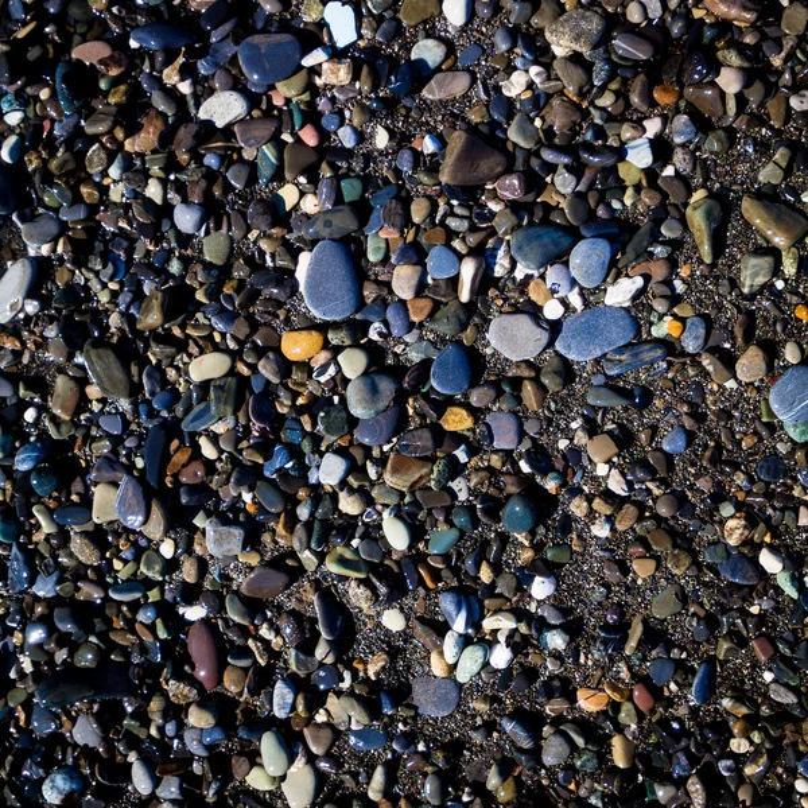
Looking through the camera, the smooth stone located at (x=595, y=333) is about six hundred eighteen millimetres away.
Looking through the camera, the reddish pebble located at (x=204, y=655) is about six hundred thirty-three millimetres away.
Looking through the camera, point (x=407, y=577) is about six hundred twenty-seven millimetres away.
